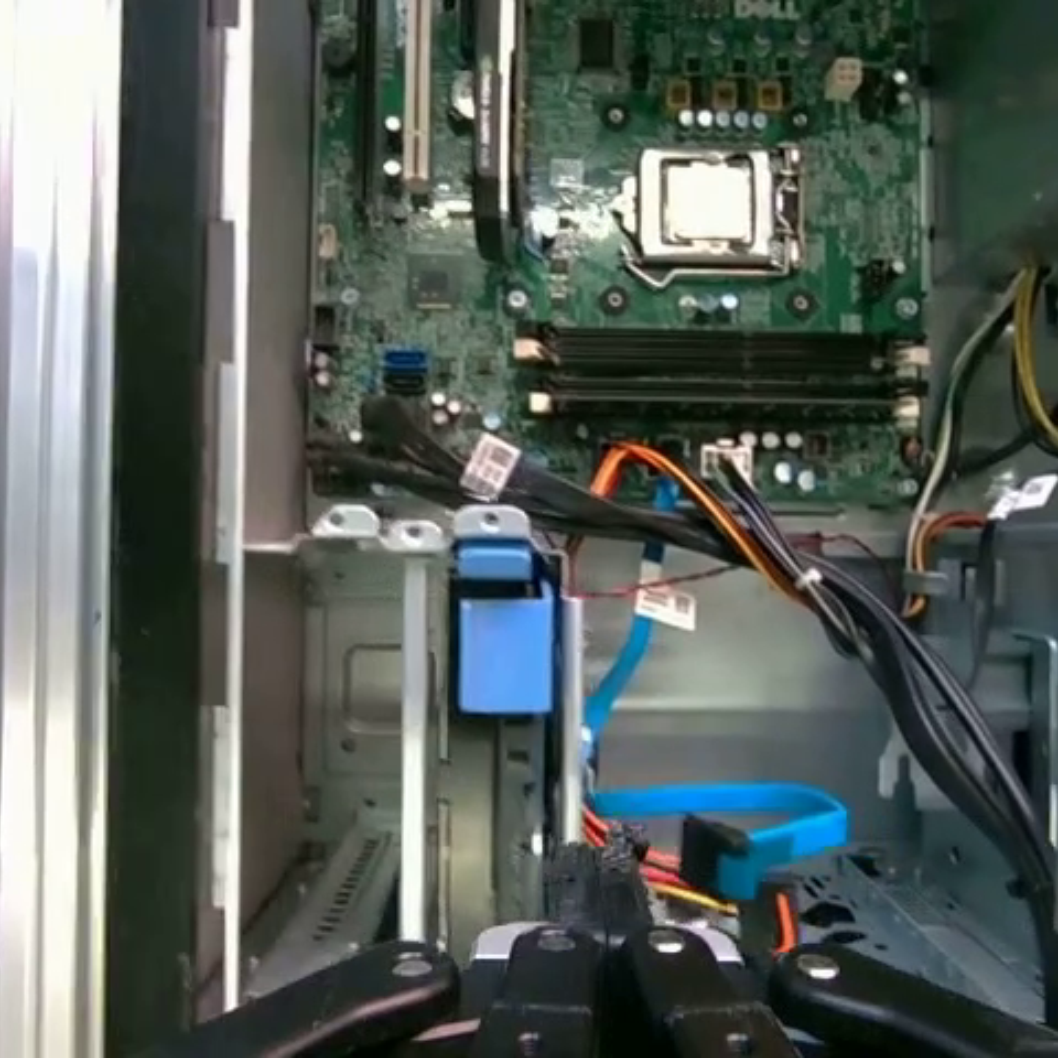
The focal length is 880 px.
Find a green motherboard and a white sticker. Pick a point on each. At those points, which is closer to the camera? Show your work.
Green motherboard: at (633, 219), depth ~ 34.7 cm
White sticker: at (486, 474), depth ~ 27.8 cm
Comparison: 27.8 < 34.7
Closer to the camera: white sticker
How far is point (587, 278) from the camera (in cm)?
34.8
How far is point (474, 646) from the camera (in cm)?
20.4
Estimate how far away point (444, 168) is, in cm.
34.5
